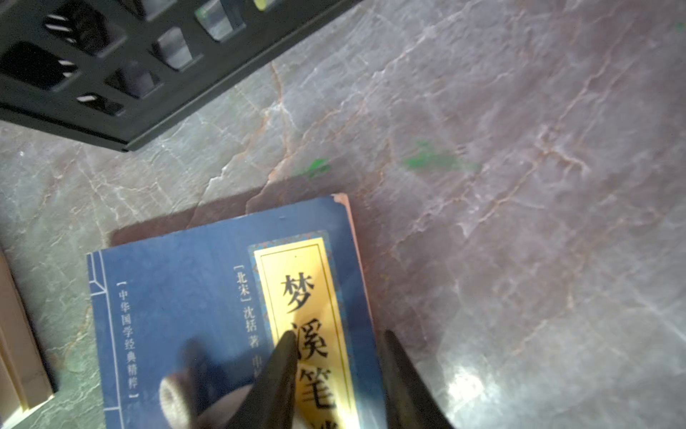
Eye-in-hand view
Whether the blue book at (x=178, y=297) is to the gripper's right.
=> No.
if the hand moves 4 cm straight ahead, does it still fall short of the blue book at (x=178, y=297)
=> No.
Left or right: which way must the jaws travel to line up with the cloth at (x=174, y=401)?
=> left
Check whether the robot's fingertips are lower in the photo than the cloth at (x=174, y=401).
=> No.
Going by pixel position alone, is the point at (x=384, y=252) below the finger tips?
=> No.
